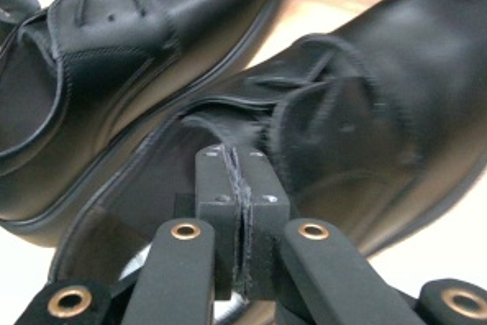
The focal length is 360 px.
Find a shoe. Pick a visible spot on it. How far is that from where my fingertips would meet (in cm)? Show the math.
Where the fingertips would meet: pixel (227, 176), depth ≈ 11.2 cm
Shoe: pixel (118, 51), depth ≈ 19.3 cm
Ahead = object depth - fingertip depth = 19.3 - 11.2 = 8.1 cm
Right of the fingertips ≈ -5.2 cm
Down from the fingertips ≈ -6.3 cm
Total distance = √(ahead² + right² + down²) = √(8.1² + (-5.2)² + (-6.3)²) = 11.5 cm
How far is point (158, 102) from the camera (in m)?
0.234
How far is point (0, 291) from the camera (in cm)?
24.7
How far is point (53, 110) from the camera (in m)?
0.180
